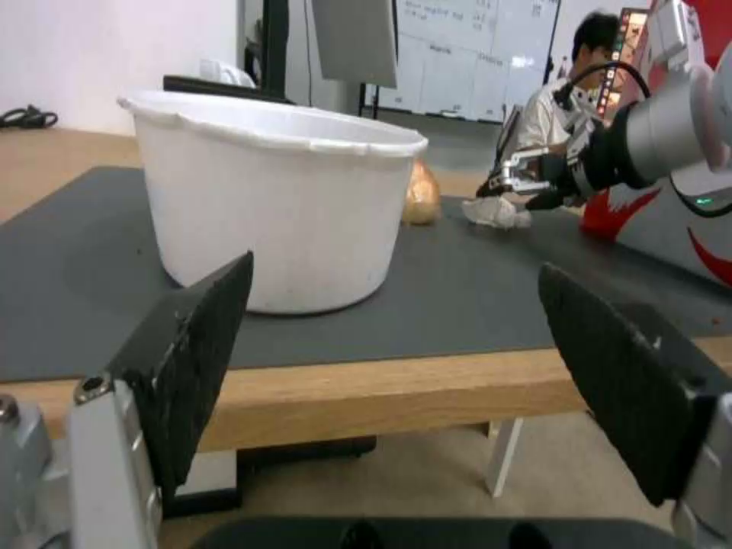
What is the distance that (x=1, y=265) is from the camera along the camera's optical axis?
249 millimetres

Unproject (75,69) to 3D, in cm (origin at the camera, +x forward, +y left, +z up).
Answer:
(65.4, 52.0, 27.4)

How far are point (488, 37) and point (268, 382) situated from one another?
3243 mm

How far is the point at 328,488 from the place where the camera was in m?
1.15

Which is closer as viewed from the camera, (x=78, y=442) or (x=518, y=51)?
(x=78, y=442)

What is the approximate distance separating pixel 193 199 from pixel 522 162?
1.240 ft

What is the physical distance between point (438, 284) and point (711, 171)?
246 millimetres

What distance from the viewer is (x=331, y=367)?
0.725ft

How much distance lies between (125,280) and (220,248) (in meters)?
0.09

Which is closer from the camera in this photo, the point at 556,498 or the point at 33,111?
the point at 33,111

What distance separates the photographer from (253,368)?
0.21 meters

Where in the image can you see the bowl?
(274,207)

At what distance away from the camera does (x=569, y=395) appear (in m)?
0.26

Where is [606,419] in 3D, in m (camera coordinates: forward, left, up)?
(0.097, -0.064, -0.029)

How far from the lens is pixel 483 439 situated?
143.4 cm

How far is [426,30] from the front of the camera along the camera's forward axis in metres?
2.76

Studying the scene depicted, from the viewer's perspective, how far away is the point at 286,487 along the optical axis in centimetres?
113.0

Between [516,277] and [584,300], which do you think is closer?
[584,300]
